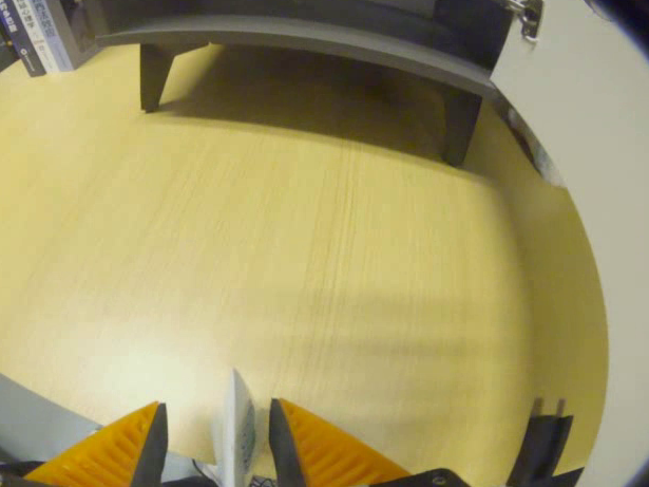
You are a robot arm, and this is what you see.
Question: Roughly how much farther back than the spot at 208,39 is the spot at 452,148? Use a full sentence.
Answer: Compared with the spot at 208,39, the spot at 452,148 is farther from the lens by 9.0 centimeters.

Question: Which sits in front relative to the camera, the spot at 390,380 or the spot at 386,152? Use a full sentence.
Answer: Depth-wise, of the spot at 390,380 and the spot at 386,152, the nearer is the spot at 390,380.

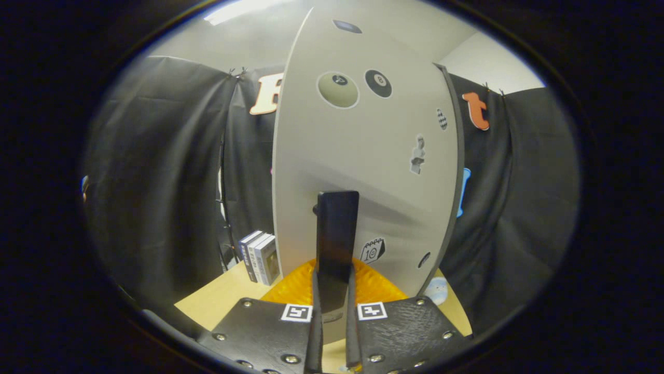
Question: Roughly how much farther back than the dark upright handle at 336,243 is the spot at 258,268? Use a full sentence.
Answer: Compared with the dark upright handle at 336,243, the spot at 258,268 is farther from the lens by 19.7 centimeters.

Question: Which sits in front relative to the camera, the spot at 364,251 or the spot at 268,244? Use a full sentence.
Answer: Depth-wise, of the spot at 364,251 and the spot at 268,244, the nearer is the spot at 364,251.

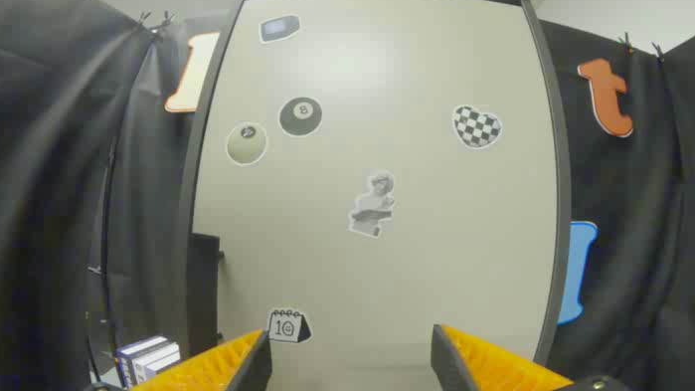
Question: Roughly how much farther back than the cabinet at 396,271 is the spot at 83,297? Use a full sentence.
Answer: Compared with the cabinet at 396,271, the spot at 83,297 is farther from the lens by 39.6 centimeters.

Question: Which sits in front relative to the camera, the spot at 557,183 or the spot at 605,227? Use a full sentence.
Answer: Depth-wise, of the spot at 557,183 and the spot at 605,227, the nearer is the spot at 557,183.

